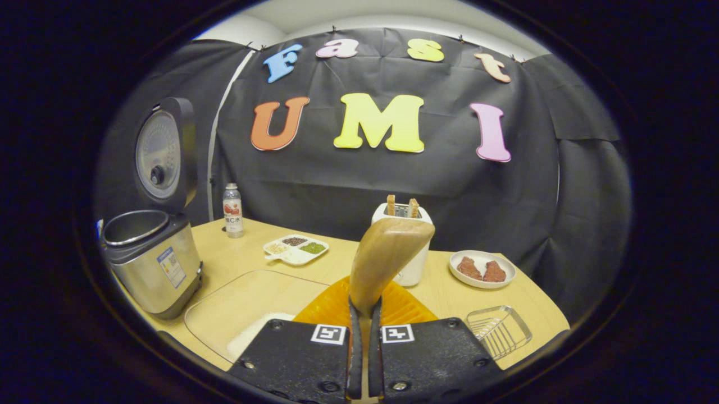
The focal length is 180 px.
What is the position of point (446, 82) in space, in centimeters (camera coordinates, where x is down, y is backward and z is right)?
(-65.5, -57.6, 39.6)

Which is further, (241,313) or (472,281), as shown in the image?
(472,281)

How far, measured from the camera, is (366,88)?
65.0 centimetres

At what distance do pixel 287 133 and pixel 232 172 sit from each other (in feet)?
1.275

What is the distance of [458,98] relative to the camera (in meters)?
0.573

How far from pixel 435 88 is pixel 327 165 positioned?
0.636 metres

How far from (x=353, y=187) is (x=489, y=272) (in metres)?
0.567

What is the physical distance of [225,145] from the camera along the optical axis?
0.722 meters

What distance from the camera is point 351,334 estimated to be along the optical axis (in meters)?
0.067

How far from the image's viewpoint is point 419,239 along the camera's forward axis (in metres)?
0.079

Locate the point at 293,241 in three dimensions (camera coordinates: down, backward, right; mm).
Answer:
(131, -539, -219)

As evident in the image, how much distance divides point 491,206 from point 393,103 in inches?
24.69

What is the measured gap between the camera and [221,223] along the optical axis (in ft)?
2.019

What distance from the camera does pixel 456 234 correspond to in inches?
24.77

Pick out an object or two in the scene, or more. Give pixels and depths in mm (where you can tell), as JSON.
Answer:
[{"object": "wooden spoon", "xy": [387, 252], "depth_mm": 80}, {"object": "wire basket", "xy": [497, 330]}, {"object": "table", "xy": [253, 263], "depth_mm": 375}, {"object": "clear tray", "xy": [236, 306]}]

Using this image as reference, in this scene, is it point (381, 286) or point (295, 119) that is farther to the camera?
point (295, 119)

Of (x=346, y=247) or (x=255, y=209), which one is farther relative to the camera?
(x=255, y=209)

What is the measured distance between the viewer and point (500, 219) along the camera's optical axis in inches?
22.71
